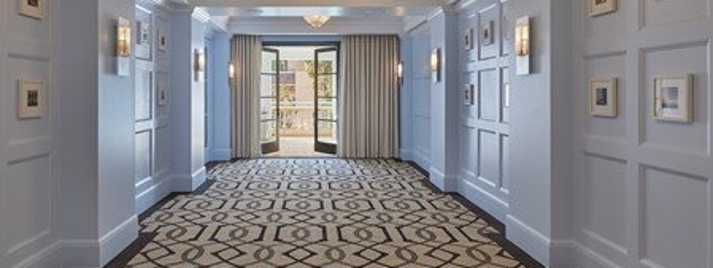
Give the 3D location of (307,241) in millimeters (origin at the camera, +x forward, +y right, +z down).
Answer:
(4494, -417, 906)

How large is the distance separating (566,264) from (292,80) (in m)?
10.5

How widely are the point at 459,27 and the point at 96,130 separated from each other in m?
4.54

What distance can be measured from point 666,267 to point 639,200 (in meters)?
0.38

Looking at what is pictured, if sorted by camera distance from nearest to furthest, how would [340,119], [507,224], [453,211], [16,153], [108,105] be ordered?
1. [16,153]
2. [108,105]
3. [507,224]
4. [453,211]
5. [340,119]

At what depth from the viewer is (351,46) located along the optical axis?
10.2 metres

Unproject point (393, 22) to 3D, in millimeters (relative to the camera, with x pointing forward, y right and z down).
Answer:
(9593, 644, -1989)

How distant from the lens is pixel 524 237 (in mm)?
4315

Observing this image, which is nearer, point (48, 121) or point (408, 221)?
point (48, 121)

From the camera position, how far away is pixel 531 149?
416 cm

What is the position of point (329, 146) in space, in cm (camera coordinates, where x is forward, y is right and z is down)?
(1092, -56, 26)

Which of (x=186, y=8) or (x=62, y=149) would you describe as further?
(x=186, y=8)

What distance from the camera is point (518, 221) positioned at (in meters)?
4.47

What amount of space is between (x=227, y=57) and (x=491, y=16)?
18.7ft

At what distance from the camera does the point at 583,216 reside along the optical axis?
3783mm

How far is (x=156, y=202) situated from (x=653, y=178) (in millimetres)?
4920

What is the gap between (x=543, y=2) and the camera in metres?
3.88

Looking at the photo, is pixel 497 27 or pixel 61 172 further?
pixel 497 27

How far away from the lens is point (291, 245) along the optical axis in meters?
4.39

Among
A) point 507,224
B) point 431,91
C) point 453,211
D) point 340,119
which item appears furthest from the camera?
point 340,119

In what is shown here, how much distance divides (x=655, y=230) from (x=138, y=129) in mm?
4547

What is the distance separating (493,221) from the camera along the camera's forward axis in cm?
536

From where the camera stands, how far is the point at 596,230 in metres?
3.63
